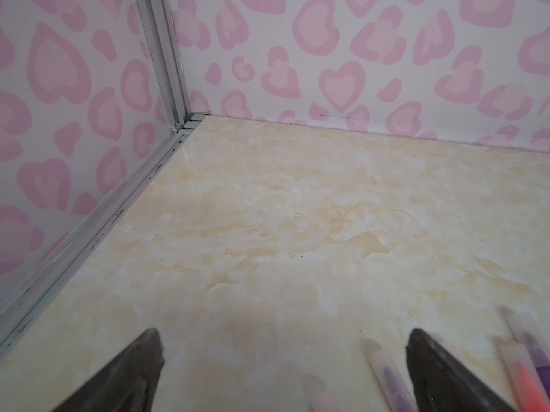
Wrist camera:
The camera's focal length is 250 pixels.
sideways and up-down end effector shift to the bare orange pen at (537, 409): 16.3 cm right and 9.5 cm down
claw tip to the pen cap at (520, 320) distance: 22.5 cm
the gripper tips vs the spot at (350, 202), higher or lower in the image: lower
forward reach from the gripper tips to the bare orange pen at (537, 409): 2.3 cm
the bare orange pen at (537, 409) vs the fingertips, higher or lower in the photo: lower
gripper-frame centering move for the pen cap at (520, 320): 19.4 cm right and 8.5 cm down
